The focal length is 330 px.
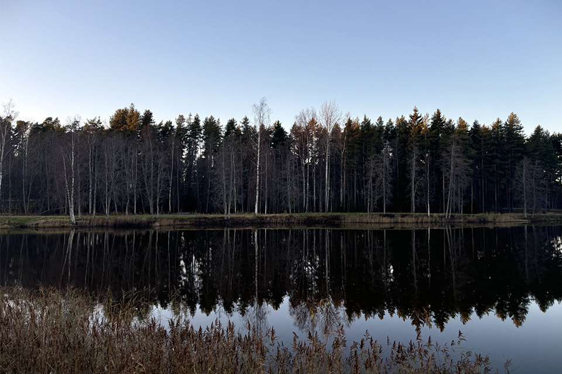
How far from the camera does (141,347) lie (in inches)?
219

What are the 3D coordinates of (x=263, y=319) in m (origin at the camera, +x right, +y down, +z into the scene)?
(-0.49, 3.77, 9.44)

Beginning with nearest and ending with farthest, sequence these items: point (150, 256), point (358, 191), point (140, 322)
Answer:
point (140, 322)
point (150, 256)
point (358, 191)

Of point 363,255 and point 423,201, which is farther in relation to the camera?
point 423,201

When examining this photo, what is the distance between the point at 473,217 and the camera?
4522cm

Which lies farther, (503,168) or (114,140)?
(503,168)

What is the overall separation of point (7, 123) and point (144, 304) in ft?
136

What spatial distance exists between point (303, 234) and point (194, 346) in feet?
85.0

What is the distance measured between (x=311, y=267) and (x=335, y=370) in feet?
37.9

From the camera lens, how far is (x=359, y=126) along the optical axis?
205 ft

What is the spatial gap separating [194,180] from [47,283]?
1797 inches

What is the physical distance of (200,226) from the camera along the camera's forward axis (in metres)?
39.0

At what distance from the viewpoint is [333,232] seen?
32875mm

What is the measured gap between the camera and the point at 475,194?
62219mm

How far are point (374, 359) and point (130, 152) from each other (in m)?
49.6

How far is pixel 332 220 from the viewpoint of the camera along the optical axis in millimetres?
41469

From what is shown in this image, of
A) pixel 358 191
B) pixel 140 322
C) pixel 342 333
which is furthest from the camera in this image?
pixel 358 191

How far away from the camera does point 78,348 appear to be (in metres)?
5.37

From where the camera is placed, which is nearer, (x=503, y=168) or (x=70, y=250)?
(x=70, y=250)

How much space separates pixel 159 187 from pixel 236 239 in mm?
22386

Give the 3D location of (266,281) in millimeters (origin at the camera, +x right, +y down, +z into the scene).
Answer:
(-602, 3970, 13930)

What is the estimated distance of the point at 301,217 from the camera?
137 ft

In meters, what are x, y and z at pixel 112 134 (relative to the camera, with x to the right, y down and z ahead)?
(-25.83, -8.04, 50.91)
